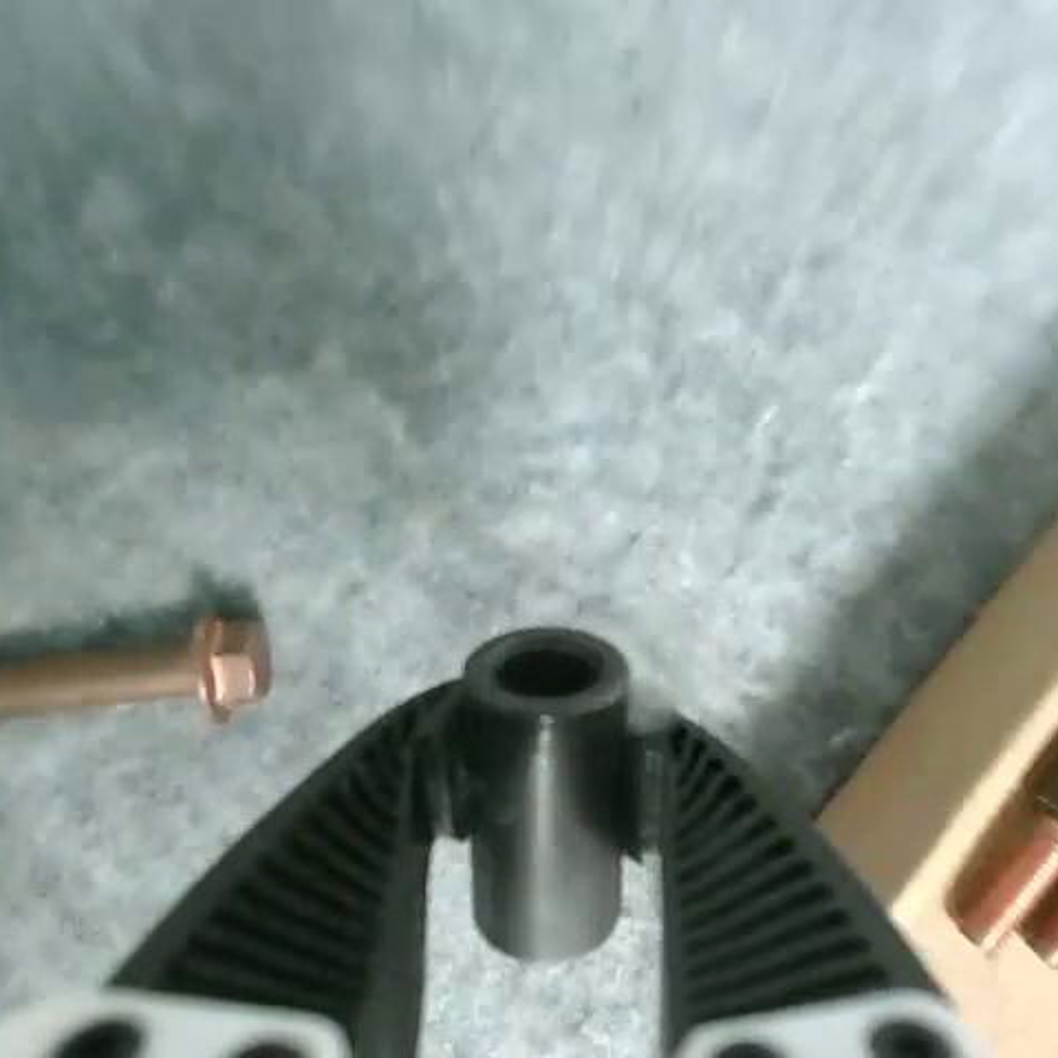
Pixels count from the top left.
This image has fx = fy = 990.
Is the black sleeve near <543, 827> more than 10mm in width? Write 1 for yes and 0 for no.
1
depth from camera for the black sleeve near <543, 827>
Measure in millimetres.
approximately 117mm
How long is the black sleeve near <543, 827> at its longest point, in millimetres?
approximately 41mm
